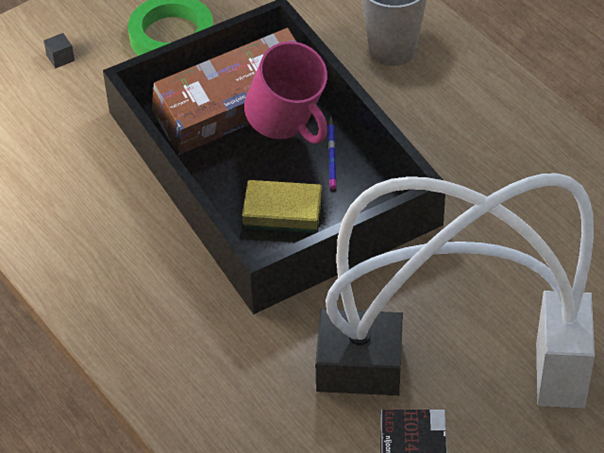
the sponge located at (282, 206) range from camera (feet): 6.4
depth at the mug located at (290, 81) (feet): 6.7
the cube located at (58, 50) distance from viewpoint (feet): 7.0
more distant: the point at (80, 126) or the point at (454, 437): point at (80, 126)
